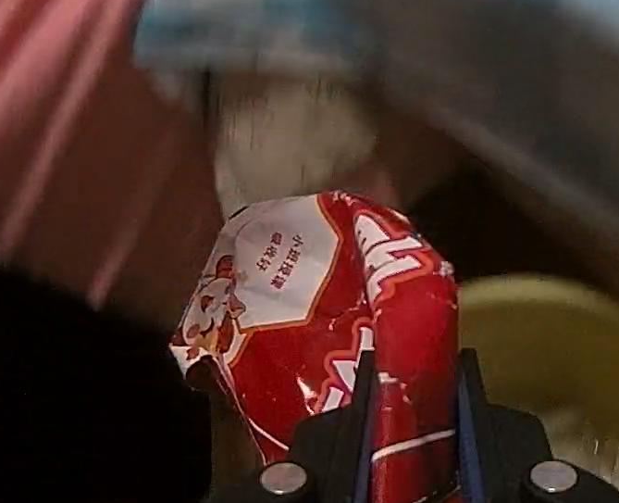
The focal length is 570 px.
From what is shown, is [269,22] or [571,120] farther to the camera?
[269,22]

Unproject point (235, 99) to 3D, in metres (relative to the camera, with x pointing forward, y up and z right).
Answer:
(0.299, 0.081, -0.042)

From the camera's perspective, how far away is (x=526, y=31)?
0.503 feet

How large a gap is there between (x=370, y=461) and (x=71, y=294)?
28.0cm

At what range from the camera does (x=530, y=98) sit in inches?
6.99

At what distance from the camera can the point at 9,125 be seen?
9.78 inches

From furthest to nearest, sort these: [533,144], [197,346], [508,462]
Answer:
[533,144], [197,346], [508,462]

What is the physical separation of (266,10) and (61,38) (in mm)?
104

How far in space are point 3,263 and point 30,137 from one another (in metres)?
0.07

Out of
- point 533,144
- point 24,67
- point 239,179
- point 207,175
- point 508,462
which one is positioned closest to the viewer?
point 508,462

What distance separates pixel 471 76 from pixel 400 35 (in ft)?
0.12

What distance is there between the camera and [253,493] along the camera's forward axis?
7.5 cm

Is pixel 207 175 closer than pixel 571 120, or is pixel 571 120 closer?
pixel 571 120

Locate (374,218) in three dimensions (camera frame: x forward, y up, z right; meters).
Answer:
(0.135, 0.008, 0.015)

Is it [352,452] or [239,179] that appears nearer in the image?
[352,452]

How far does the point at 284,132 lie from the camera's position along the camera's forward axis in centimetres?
29.9

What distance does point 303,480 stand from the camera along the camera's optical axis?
7.6 centimetres

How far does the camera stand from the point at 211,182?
35.5 centimetres

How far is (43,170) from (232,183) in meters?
0.11

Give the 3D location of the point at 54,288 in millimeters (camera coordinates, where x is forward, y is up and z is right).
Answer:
(311, -22, -151)

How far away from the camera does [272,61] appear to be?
0.27m

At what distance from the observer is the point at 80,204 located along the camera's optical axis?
29.8 centimetres

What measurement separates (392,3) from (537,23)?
2.75 inches
